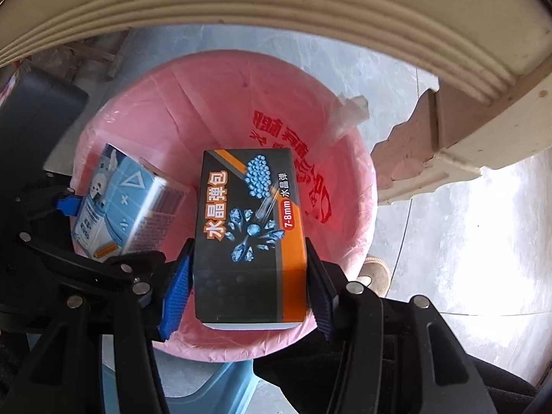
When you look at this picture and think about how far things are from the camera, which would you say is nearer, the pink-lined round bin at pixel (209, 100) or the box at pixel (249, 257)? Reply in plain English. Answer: Between the box at pixel (249, 257) and the pink-lined round bin at pixel (209, 100), the nearer to the camera turns out to be the box.
